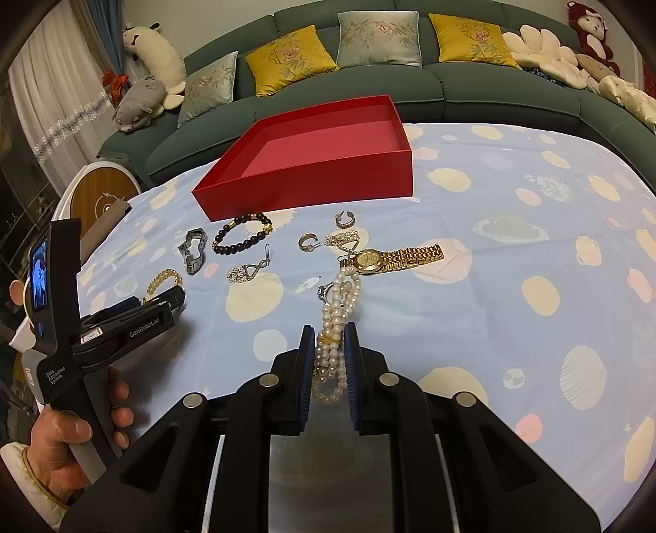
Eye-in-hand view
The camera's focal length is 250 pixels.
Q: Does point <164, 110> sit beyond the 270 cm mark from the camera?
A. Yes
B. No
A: B.
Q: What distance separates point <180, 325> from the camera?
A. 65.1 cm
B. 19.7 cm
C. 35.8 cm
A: B.
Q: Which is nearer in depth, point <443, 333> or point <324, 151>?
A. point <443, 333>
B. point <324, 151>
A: A.
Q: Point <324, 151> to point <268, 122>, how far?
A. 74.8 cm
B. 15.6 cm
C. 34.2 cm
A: B.
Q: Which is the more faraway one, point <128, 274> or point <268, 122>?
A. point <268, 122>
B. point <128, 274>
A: A.
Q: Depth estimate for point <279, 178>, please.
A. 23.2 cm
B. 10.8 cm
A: A.
